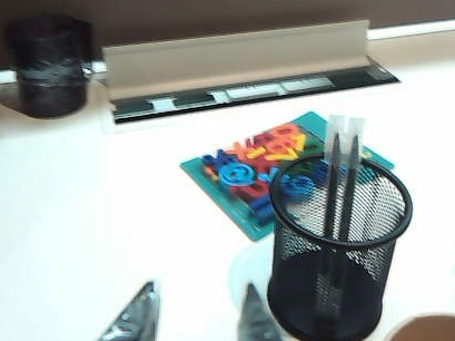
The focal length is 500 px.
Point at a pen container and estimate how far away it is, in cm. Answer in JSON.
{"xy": [334, 241], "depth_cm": 28.9}
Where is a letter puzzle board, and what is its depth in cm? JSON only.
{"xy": [235, 176], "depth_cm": 47.5}
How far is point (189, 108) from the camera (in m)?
0.603
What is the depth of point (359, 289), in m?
0.317
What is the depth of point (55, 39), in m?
0.546
